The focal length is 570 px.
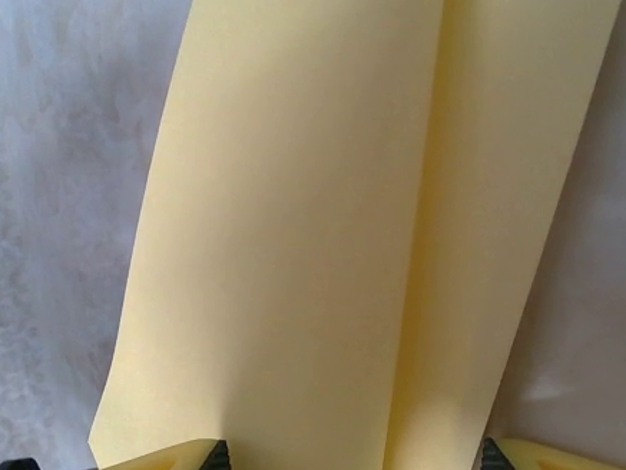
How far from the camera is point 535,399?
0.09 m

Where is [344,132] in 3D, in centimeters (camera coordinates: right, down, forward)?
(0.6, -1.8, 10.2)

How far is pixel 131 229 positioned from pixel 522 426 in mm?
151

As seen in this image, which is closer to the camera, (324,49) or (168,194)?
(324,49)

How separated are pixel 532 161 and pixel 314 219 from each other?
43 millimetres

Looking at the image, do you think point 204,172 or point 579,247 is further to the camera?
point 204,172

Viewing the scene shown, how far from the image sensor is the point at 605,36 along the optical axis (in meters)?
0.07

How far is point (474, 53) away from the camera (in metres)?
0.08

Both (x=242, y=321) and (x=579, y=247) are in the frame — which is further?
(x=242, y=321)

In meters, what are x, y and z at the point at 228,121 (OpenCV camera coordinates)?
(-0.017, -0.024, 0.119)

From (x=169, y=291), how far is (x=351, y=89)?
0.209 feet

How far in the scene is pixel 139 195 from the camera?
0.19 m

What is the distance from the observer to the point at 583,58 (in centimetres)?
7.3

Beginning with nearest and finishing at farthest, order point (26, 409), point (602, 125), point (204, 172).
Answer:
point (602, 125)
point (204, 172)
point (26, 409)

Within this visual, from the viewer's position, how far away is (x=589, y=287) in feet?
0.25

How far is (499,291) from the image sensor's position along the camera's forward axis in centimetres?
8.7

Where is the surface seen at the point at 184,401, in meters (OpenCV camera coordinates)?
(-0.029, 0.038, 0.130)

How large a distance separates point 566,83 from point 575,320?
0.110 ft

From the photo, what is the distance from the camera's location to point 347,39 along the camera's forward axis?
0.10 meters

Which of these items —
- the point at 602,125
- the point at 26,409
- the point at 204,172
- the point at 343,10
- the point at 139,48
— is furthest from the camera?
the point at 26,409

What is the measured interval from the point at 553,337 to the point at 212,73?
86 mm

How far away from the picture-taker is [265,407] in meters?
0.12

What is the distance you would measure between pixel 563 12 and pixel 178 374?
10.6 centimetres
